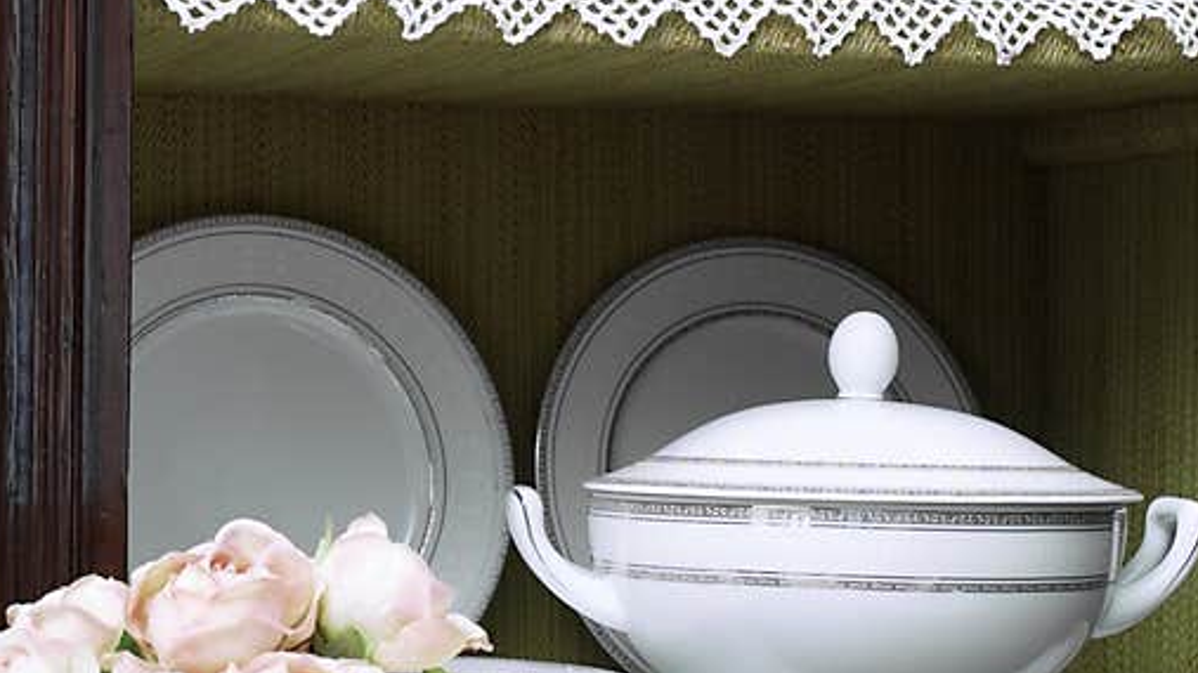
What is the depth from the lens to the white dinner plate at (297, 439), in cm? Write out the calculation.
Edge pixels: (143, 238), (477, 619)
Physical size across the view ≈ 28.8 cm
Size in pixels = √((477 - 143)² + (619 - 238)²) = 507 px
Focal length ≈ 2830 px
Distance from the camera = focal length · physical size / size in pixels = 2830 · 28.8 / 507 = 160.8 cm
